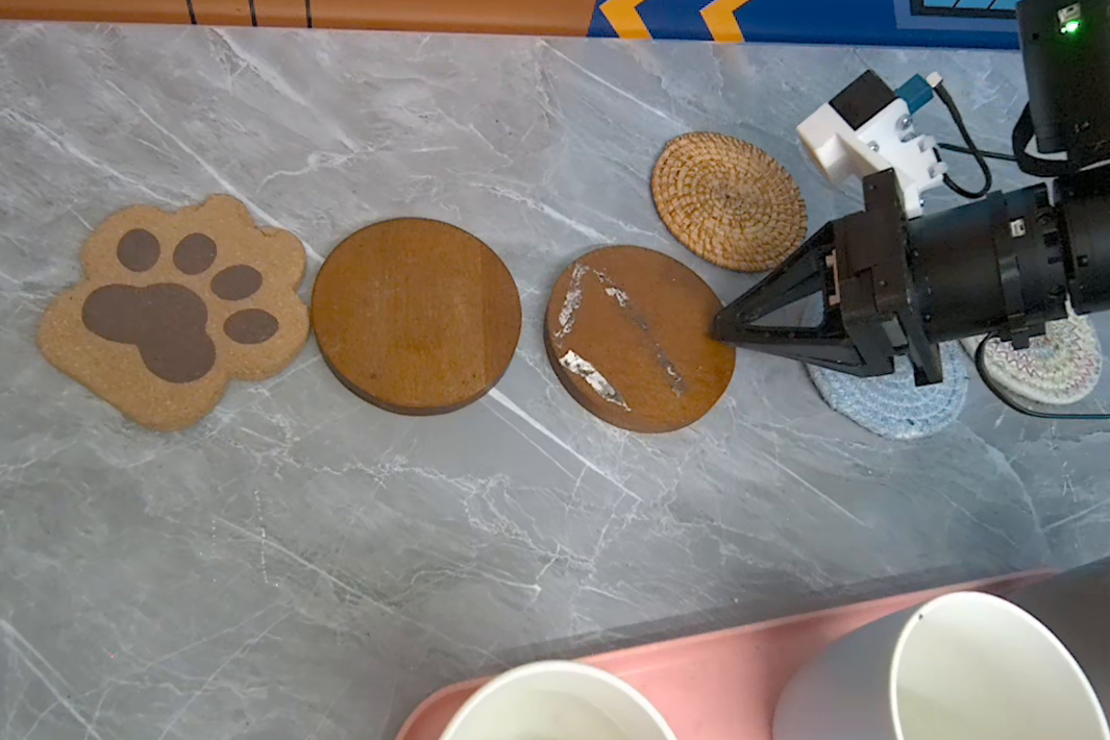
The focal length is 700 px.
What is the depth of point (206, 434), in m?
0.329
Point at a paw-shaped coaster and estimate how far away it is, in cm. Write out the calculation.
Pixel: (172, 313)
Endpoints: (124, 412), (245, 207)
Size in the image = √((245 - 124)² + (412 - 207)²) = 238 px
True size ≈ 11.9 cm
Distance from the camera = focal length · true size / size in the image = 700 · 11.9 / 238 = 35.0 cm
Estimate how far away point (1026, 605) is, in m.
0.331
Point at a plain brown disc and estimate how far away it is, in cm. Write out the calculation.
Pixel: (417, 316)
Endpoints: (310, 316), (521, 316)
Size in the image = 521 - 310 = 211 px
True size ≈ 10.8 cm
Distance from the camera = focal length · true size / size in the image = 700 · 10.8 / 211 = 35.8 cm
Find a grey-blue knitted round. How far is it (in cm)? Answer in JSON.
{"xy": [893, 415], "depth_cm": 40.9}
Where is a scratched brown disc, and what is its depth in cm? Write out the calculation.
Pixel: (638, 339)
Endpoints: (566, 267), (710, 411)
Size in the image = √((710 - 566)² + (411 - 267)²) = 204 px
True size ≈ 11.0 cm
Distance from the camera = focal length · true size / size in the image = 700 · 11.0 / 204 = 37.7 cm
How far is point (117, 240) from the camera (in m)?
0.355
